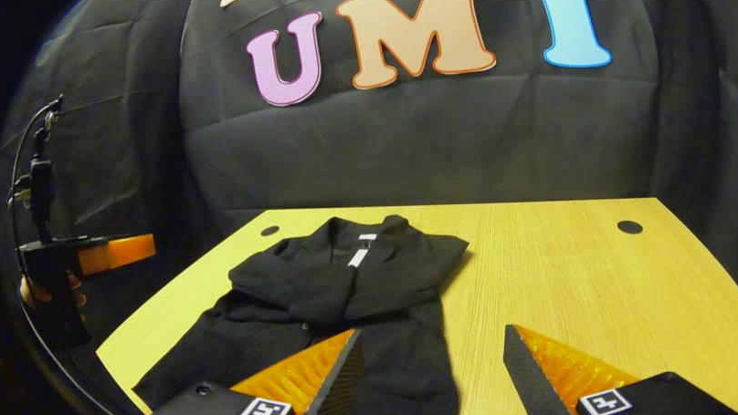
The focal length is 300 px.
### How far off is the black garment at [358, 306] from whoever took this picture? Tell me briefly.
Somewhere near 350 mm.

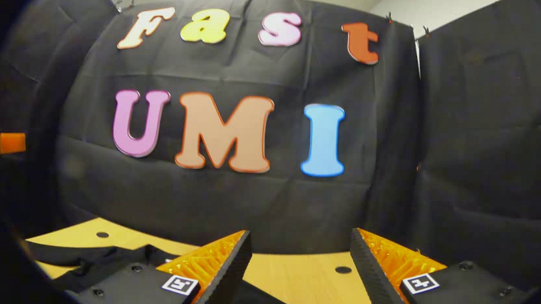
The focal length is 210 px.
### How far off is pixel [341, 72] from whoever took this picture? Tell me briefly.
Somewhere near 807 mm.

